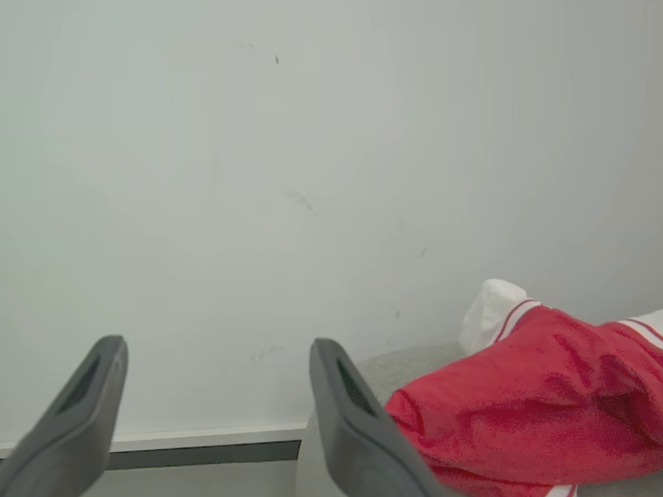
The spot at [464, 490] and the spot at [244, 331] differ in depth, and the closer of them is the spot at [464, 490].
The distance from the camera to the spot at [224, 299] is 61.0 cm.
The spot at [156, 445] appears at a camera distance of 65.8 cm.
From the camera's viewpoint, the closer of the spot at [24, 317] and the spot at [375, 466] is the spot at [375, 466].
Measured from the camera, the spot at [467, 286] is 67.5 cm away.
